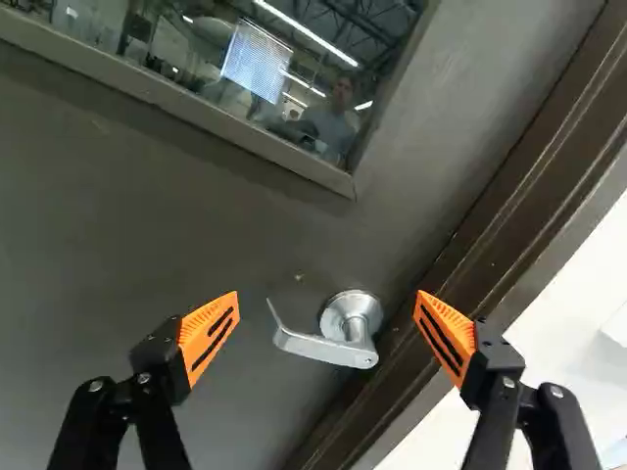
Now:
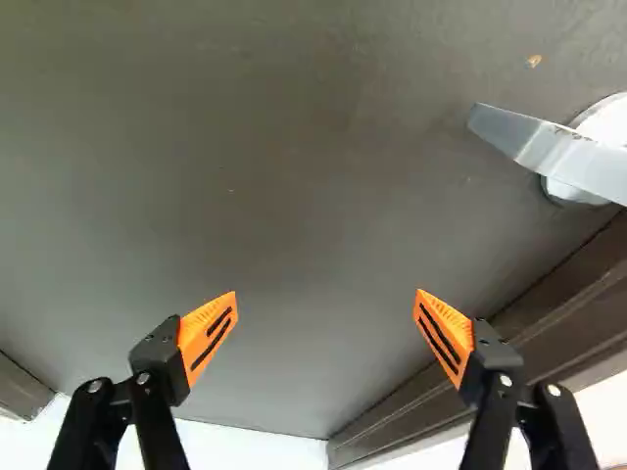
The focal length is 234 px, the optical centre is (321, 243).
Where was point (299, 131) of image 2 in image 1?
[165, 299]
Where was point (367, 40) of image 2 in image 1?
[207, 263]
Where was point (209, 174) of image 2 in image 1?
[91, 319]
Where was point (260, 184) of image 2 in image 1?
[133, 326]
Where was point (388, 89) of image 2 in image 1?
[221, 284]
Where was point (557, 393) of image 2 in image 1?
on the gripper
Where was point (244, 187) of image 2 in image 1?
[120, 328]
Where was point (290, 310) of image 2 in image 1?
hidden
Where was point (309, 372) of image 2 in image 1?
out of view
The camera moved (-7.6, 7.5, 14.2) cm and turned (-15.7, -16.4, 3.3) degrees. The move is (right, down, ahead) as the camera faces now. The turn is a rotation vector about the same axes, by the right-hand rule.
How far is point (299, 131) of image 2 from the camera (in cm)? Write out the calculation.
Same point in image 1: (165, 299)
Lens distortion: small
With the camera's turn undone = (165, 299) rotated by (15.7, 16.4, -3.3) degrees = (252, 236)
Disparity in y = 236 − 131 = 105 px
Pixels from centre = 236 − 243 = -7 px
Depth = (focal length × move down − pixels from centre × move ahead) ÷ disparity = (234 × 7.5 − (-7) × 14.2) ÷ 105 = (1755 − (-99.4)) ÷ 105 = 1854.4 ÷ 105 = 17.7 cm
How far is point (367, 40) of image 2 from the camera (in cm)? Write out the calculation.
Same point in image 1: (207, 263)
Lens distortion: small
With the camera's turn undone = (207, 263) rotated by (15.7, 16.4, -3.3) degrees = (280, 203)
Disparity in y = 203 − 40 = 163 px
Pixels from centre = 203 − 243 = -40 px
Depth = (focal length × move down − pixels from centre × move ahead) ÷ disparity = (234 × 7.5 − (-40) × 14.2) ÷ 163 = (1755 − (-568)) ÷ 163 = 2323 ÷ 163 = 14.3 cm
